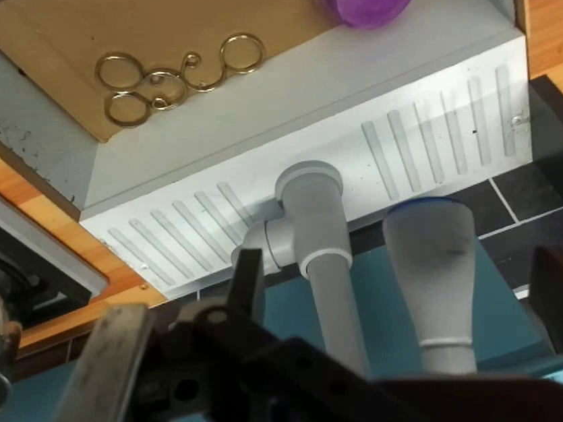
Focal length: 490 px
**Question:** the point at (530, 205) further than 71 cm from cam
Return a boolean.
**Answer:** false

**Question:** please estimate depth for the point at (561, 223)
Reply in plain English.
**Answer:** The estimated depth of the point at (561, 223) from the camera is 32.4 cm.

**Question:** What's the distance from my viewpoint to the point at (477, 110)? Reply in plain English.
**Answer:** The estimated depth of the point at (477, 110) from the camera is 33.4 cm.

**Question:** Which is nearer in depth, the point at (145, 247) or the point at (485, 307)? Reply in plain English.
**Answer:** In the depth comparison of the point at (145, 247) and the point at (485, 307), the closer one is the point at (485, 307).

